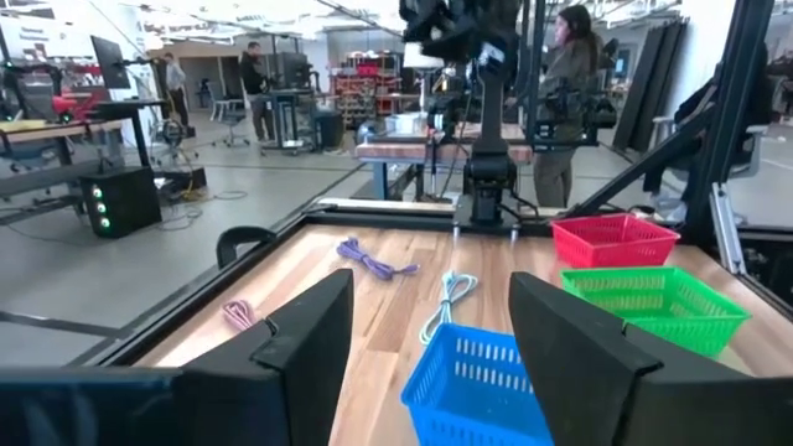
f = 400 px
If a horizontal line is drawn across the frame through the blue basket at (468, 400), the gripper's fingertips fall above it.
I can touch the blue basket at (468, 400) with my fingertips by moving 2 in right, 9 in down and 8 in forward.
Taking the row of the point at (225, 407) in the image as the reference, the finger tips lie above it.
